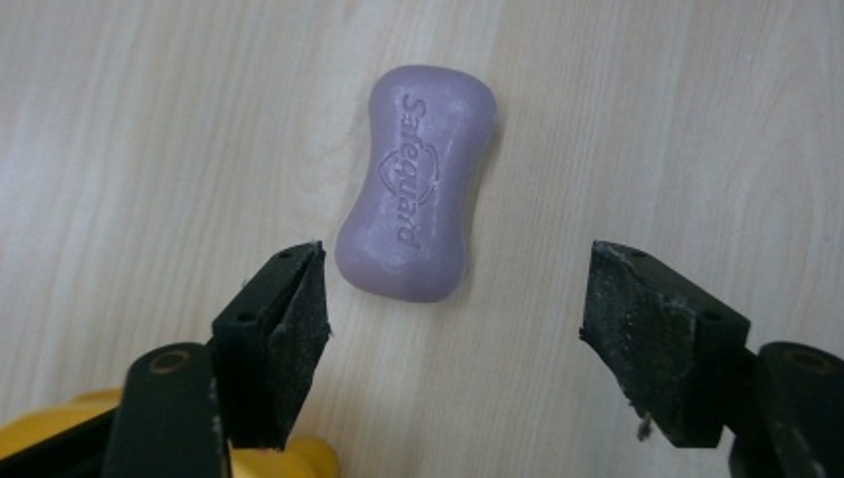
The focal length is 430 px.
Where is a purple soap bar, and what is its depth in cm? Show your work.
Position in the image: (399, 253)
Endpoints: (392, 297), (440, 69)
Span in pixels = √((440 - 392)² + (297 - 69)²) = 233 px
Actual span ≈ 8.7 cm
Distance = focal length · actual span / span in pixels = 430 · 8.7 / 233 = 16.1 cm
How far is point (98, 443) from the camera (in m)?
0.061
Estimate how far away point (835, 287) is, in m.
0.172
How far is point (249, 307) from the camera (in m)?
0.071
